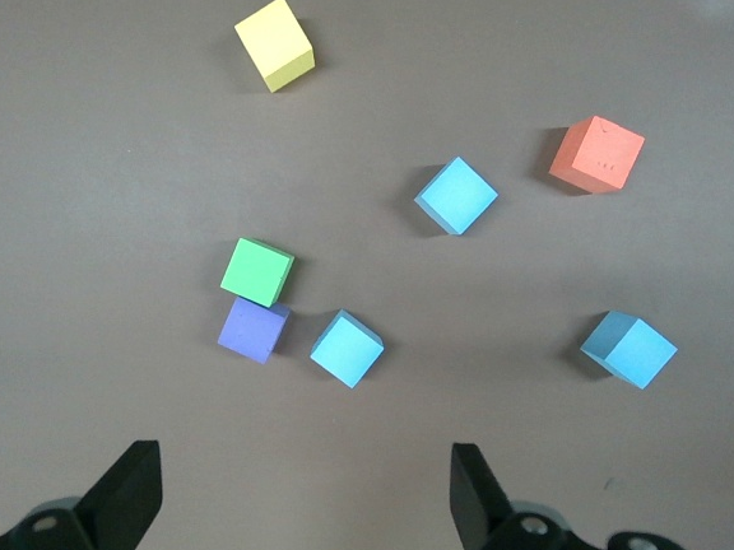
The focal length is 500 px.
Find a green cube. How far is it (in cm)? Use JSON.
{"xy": [258, 271], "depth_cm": 55.0}
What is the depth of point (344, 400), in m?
0.628
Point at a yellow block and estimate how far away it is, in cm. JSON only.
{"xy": [277, 45], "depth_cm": 52.6}
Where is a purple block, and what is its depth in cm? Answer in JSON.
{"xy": [251, 329], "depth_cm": 56.0}
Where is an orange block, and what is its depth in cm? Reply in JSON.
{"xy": [597, 155], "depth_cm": 53.6}
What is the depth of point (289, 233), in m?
0.607
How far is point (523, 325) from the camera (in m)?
0.616
